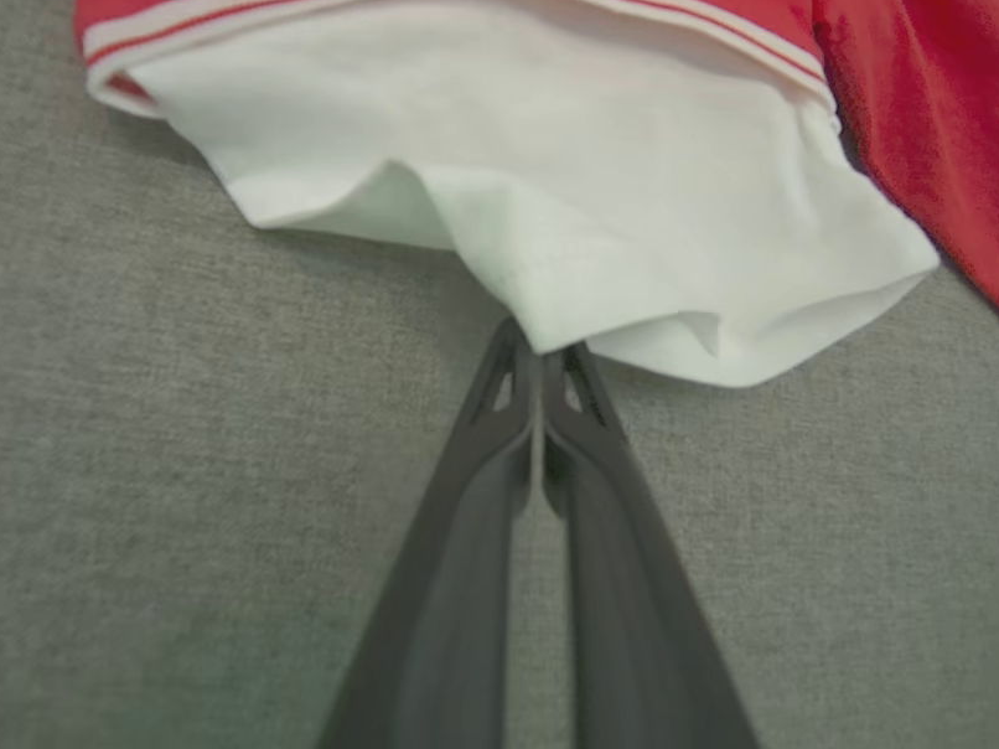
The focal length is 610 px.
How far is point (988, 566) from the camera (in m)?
0.167
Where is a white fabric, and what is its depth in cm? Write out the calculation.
Position in the image: (495, 122)
Endpoints: (250, 29), (884, 309)
Apparent size = √((884 - 250)² + (309 - 29)²) = 693 px
Physical size ≈ 14.2 cm
Depth = focal length · physical size / apparent size = 610 · 14.2 / 693 = 12.5 cm
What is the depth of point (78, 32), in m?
0.102
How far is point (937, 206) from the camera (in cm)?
18.5
